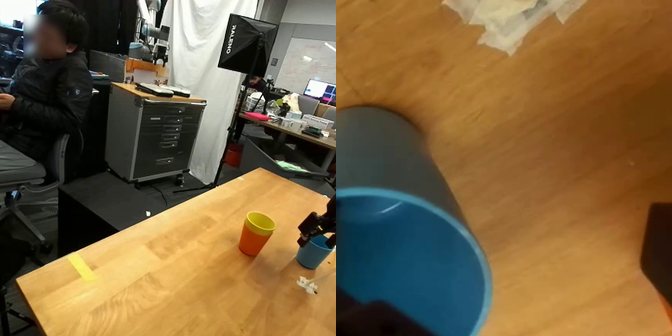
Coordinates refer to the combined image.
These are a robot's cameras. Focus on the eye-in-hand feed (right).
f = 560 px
Looking through the camera, point (502, 169) is about 25 centimetres away.
Of point (467, 313) and point (595, 75), the camera is closer to point (467, 313).
The depth at point (351, 313) is 9 centimetres.
Along the camera's viewing axis, point (630, 123) is 25 centimetres out.
